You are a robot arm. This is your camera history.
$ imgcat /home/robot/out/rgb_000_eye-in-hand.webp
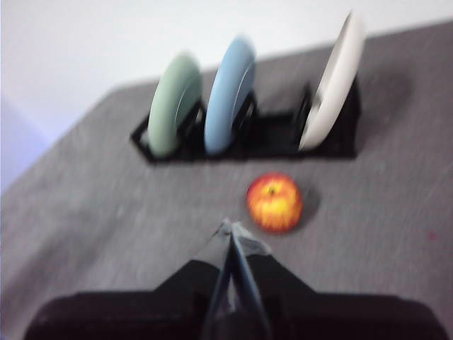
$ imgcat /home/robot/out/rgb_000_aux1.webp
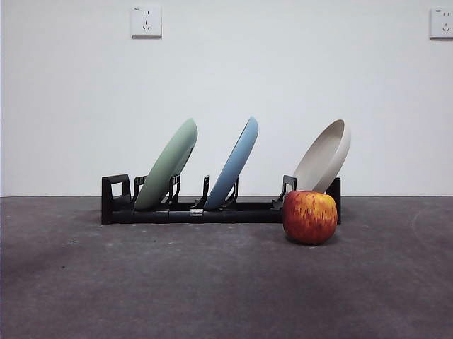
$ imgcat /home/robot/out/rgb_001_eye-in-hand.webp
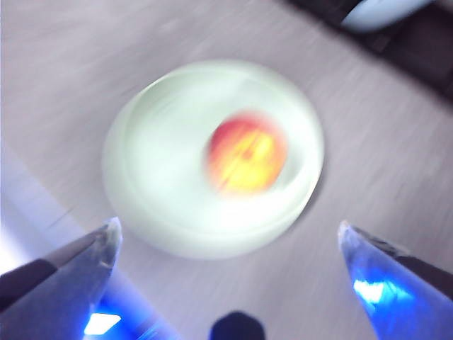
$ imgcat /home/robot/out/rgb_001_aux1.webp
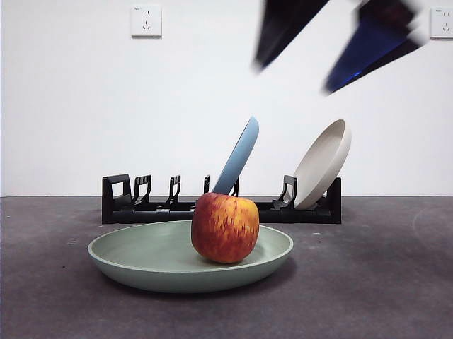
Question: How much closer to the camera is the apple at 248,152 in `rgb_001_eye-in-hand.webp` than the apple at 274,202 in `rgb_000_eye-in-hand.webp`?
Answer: 119 mm

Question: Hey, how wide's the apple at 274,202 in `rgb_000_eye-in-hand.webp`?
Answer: approx. 69 mm

